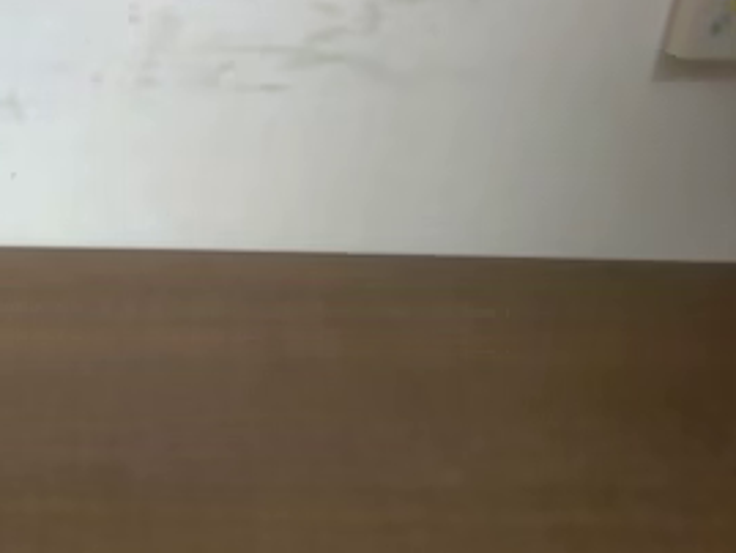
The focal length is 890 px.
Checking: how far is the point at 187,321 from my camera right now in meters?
0.528 m.
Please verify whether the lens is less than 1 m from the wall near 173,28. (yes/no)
Yes.
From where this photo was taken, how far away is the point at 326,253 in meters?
0.653 m.
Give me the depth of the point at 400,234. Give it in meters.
0.659 m.
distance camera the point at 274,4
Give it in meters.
0.575 m.
